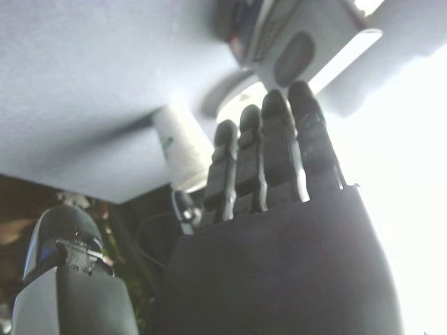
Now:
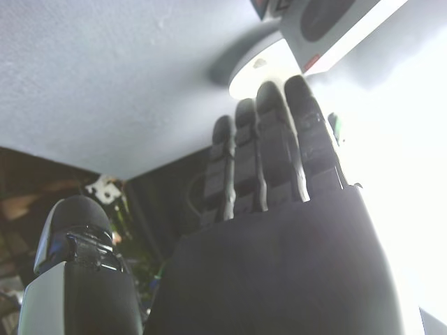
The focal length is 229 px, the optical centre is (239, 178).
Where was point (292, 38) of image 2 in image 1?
[267, 81]
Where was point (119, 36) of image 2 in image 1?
[121, 82]
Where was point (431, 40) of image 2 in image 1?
[392, 76]
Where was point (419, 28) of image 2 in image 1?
[381, 67]
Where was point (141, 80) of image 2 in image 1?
[138, 116]
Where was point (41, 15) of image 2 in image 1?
[57, 69]
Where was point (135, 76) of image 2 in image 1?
[133, 112]
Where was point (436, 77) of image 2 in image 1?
[400, 107]
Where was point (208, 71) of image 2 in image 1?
[198, 107]
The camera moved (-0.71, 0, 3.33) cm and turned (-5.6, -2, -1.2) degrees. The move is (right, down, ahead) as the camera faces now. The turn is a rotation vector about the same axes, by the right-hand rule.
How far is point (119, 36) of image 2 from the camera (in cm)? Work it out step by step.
Same point in image 1: (121, 82)
Lens distortion: small
Without the rotation = (121, 82) rotated by (5.6, 2, 1.2) degrees = (128, 54)
Parallax in y = 54 - 36 = 18 px
Pixels from centre = 54 - 178 = -124 px
Depth = (focal length * move down - pixels from centre * move ahead) / parallax = (229 * 0 - (-124) * 3.33) / 18 = (0 - (-412.92)) / 18 = 412.92 / 18 = 22.9 cm
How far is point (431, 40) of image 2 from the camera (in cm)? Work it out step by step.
Same point in image 1: (392, 76)
Lens distortion: too large to triangulate
Depth by eye: about 38.0 cm
